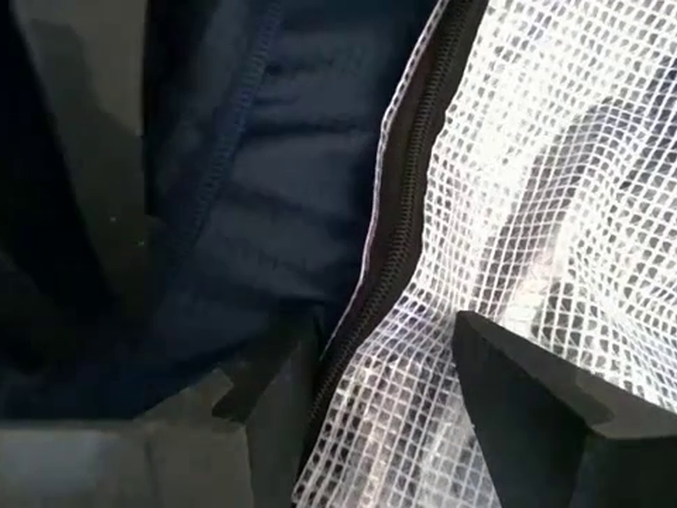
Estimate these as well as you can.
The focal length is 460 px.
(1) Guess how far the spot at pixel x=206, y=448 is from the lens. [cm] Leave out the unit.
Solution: 4.3
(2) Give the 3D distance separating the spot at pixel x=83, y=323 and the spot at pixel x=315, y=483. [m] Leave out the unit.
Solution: 0.061
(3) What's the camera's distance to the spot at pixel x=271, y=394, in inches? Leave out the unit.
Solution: 2.7
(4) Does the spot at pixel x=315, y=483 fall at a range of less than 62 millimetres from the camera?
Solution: No.
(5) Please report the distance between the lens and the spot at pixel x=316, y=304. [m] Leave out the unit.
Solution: 0.109
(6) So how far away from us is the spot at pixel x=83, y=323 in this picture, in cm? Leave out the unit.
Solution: 9.9
